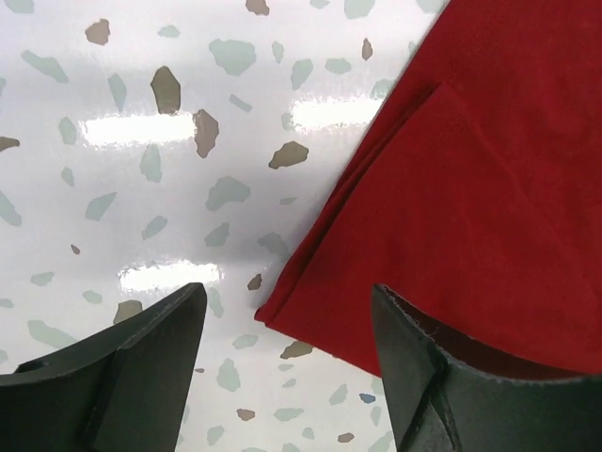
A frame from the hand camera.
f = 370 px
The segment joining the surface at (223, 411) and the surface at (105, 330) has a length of 5.6 inches.
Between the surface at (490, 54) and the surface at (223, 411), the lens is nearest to the surface at (490, 54).
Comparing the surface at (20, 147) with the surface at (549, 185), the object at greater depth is the surface at (549, 185).
